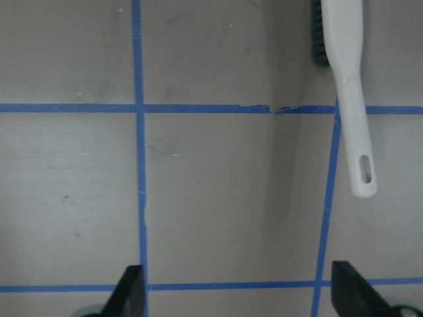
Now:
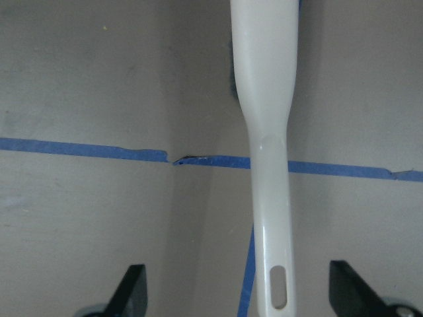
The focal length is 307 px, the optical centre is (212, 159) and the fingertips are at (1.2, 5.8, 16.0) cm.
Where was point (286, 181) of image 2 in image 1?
[363, 104]
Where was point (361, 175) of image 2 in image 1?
[405, 112]
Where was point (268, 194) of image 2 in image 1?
[352, 113]
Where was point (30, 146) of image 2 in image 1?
[180, 108]
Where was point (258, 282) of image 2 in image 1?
[349, 169]
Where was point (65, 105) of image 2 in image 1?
[204, 79]
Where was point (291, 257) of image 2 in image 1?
[371, 151]
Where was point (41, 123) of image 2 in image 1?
[188, 92]
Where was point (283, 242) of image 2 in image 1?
[365, 141]
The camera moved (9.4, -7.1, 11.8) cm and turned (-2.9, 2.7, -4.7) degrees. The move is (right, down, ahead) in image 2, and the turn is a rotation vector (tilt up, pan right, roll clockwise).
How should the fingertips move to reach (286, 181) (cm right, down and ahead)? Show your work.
Match in image 1: (363, 104)
Lens distortion: small
With the camera's turn undone = (363, 104) rotated by (2.9, -2.7, 4.7) degrees = (351, 101)
Parallax in y = 101 - 181 = -80 px
Pixels from centre = 101 - 159 = -58 px
Depth = (focal length · move down - pixels from centre · move ahead) / parallax = (307 · (-7.1) - (-58) · 11.8) / (-80) = (-2179.7 - (-684.4)) / (-80) = -1495.3 / (-80) = 18.7 cm
Right of the camera = (x - centre x) · depth / focal length = (286 - 212) · 18.7 / 307 = 4.5 cm
Down from the camera = (y - centre y) · depth / focal length = (181 - 159) · 18.7 / 307 = 1.3 cm
Offset = (right, down, depth) - fingertips = (4.5, 1.3, 18.7) - (1.2, 5.8, 16.0) = (3.3, -4.5, 2.7) cm
Between the fingers? no
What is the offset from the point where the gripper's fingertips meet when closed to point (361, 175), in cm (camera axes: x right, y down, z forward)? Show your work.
Match in image 1: (405, 112)
Lens distortion: small
With the camera's turn undone = (405, 112) rotated by (2.9, -2.7, 4.7) degrees = (390, 113)
Parallax in y = 113 - 175 = -62 px
Pixels from centre = 113 - 159 = -46 px
Depth = (focal length · move down - pixels from centre · move ahead) / parallax = (307 · (-7.1) - (-46) · 11.8) / (-62) = (-2179.7 - (-542.8)) / (-62) = -1636.9 / (-62) = 26.4 cm
Right of the camera = (x - centre x) · depth / focal length = (361 - 212) · 26.4 / 307 = 12.8 cm
Down from the camera = (y - centre y) · depth / focal length = (175 - 159) · 26.4 / 307 = 1.4 cm
Offset = (right, down, depth) - fingertips = (12.8, 1.4, 26.4) - (1.2, 5.8, 16.0) = (11.6, -4.4, 10.4) cm
Between the fingers? no
